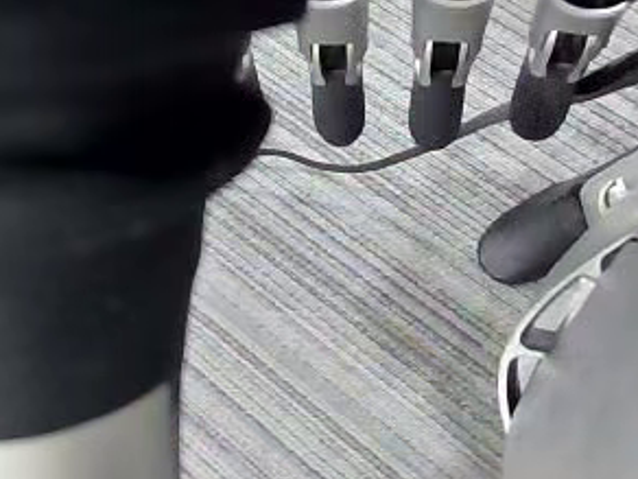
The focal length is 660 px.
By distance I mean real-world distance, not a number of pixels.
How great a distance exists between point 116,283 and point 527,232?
557 millimetres

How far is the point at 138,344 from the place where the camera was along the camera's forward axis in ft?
0.22

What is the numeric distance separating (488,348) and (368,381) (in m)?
0.12

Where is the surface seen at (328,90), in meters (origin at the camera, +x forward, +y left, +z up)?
(0.181, -0.003, 0.040)

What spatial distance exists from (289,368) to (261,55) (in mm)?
333

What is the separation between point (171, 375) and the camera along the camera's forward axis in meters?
0.07

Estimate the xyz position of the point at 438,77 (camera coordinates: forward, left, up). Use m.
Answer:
(0.178, -0.032, 0.043)

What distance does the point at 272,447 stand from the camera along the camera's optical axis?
688 millimetres

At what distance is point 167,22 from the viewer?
5.5 centimetres

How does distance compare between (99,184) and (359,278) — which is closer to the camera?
(99,184)

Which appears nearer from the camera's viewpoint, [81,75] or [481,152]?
[81,75]

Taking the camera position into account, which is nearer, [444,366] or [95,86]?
[95,86]

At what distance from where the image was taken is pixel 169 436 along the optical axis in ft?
0.25

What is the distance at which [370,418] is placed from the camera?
0.66m

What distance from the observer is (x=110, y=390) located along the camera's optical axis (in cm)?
6.7

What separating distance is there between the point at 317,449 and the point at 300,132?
0.33 metres

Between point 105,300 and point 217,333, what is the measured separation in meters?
0.67

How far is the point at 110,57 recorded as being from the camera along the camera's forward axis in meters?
0.05

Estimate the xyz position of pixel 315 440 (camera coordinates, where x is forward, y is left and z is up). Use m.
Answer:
(0.674, 0.003, -0.208)

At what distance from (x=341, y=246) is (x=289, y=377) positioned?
0.15 meters

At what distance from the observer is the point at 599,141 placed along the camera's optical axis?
609 millimetres
